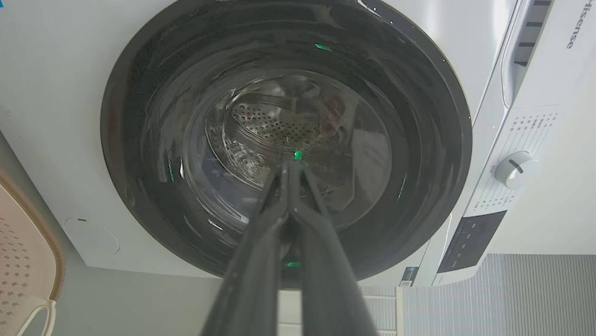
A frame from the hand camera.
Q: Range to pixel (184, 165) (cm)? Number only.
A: 44.3
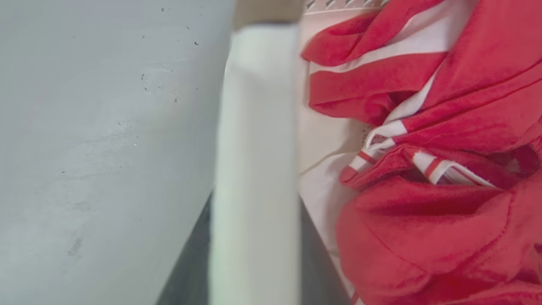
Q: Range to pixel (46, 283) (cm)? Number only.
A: 25.8
